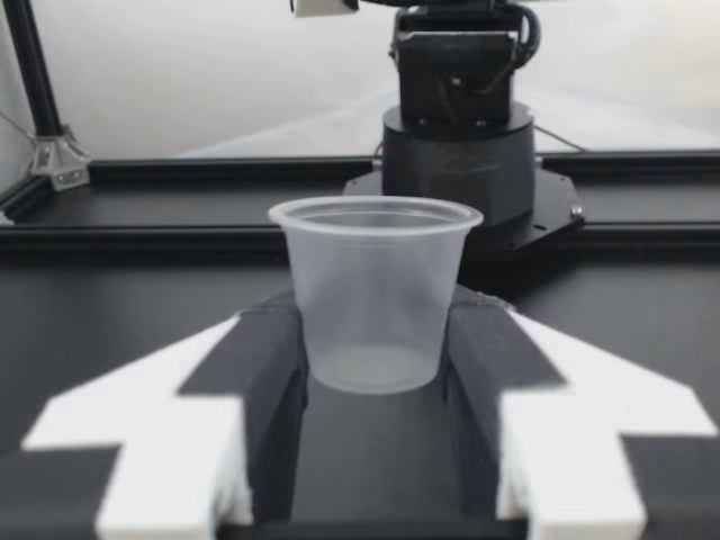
The actual distance between the point at x=20, y=165 and the point at x=357, y=140 is close to 0.380 meters.
The 3D distance between the point at x=362, y=468 and the point at x=51, y=245 comes to 0.387 meters.
In this image, the depth of the point at x=357, y=140 is roughly 0.895 meters.
Between the point at x=465, y=59 and the point at x=20, y=165, the one more in the foreground is the point at x=465, y=59.
The photo places the point at x=362, y=468 at a depth of 0.362 meters.
Measured from the camera, the point at x=380, y=27 is 0.831 meters away.
